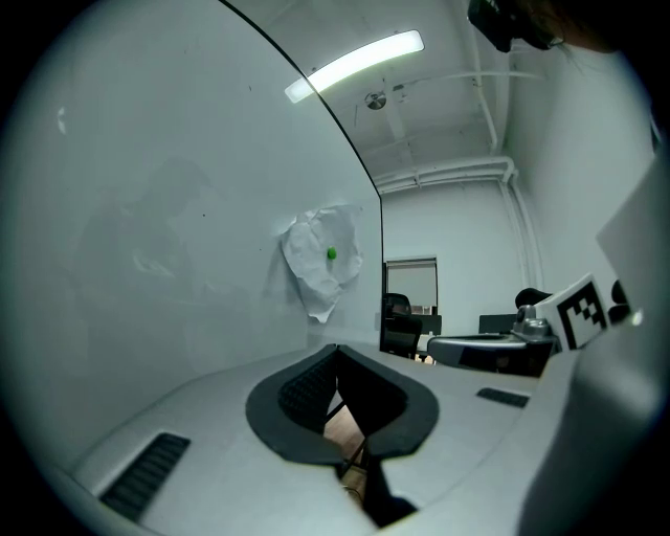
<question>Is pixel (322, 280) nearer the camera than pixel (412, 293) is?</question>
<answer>yep</answer>
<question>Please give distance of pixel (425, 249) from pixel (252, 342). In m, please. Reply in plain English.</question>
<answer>I'd say 2.35 metres.</answer>
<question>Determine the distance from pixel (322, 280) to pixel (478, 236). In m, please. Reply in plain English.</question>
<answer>Estimated: 2.40 metres.</answer>
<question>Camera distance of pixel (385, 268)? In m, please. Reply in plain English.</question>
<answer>Close to 2.40 metres.</answer>
